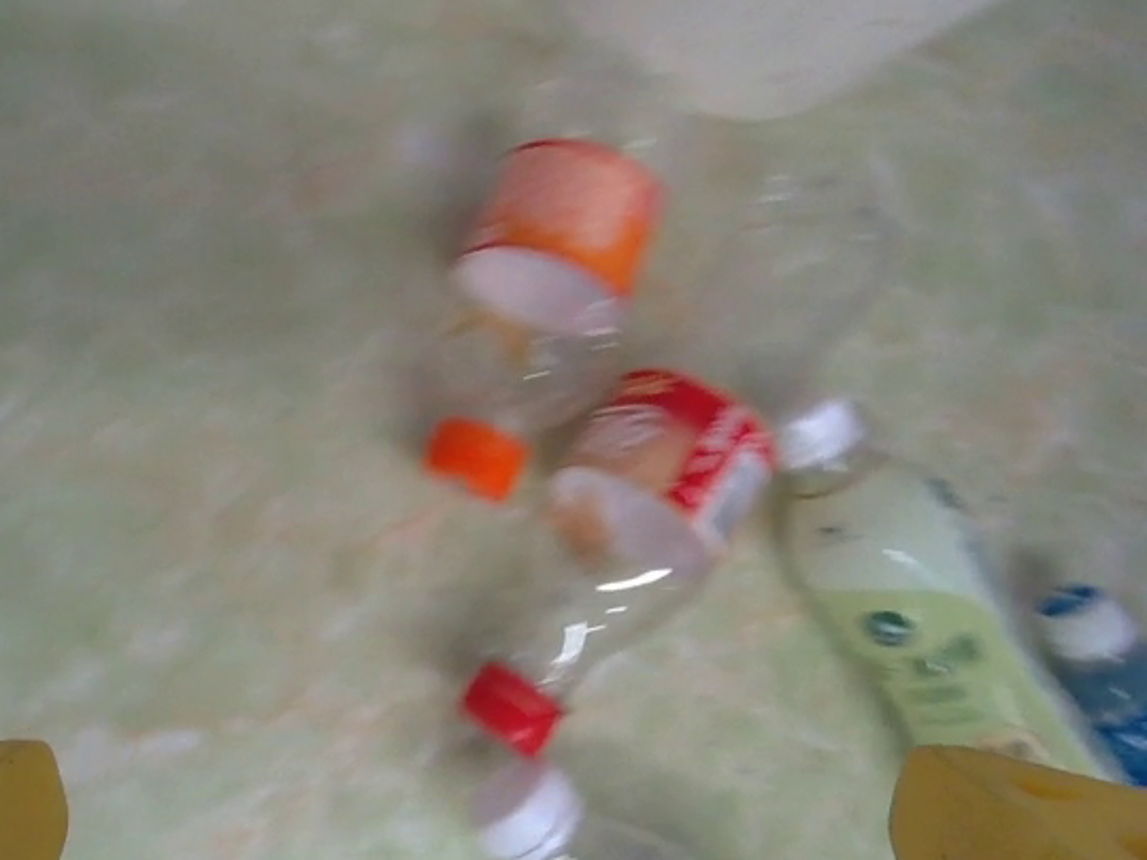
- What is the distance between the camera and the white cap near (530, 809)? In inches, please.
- 9.6 inches
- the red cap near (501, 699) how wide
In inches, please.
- 0.8 inches
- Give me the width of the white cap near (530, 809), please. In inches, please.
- 1.2 inches
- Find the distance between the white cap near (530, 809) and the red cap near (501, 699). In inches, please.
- 1.3 inches
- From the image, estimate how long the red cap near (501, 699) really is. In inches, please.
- 1.1 inches
